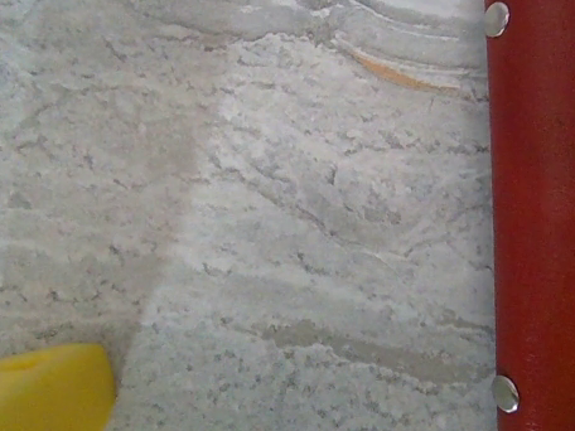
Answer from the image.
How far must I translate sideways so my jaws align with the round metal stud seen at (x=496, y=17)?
Right 2.8 cm.
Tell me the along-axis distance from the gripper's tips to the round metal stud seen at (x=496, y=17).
Approx. 3.1 cm.
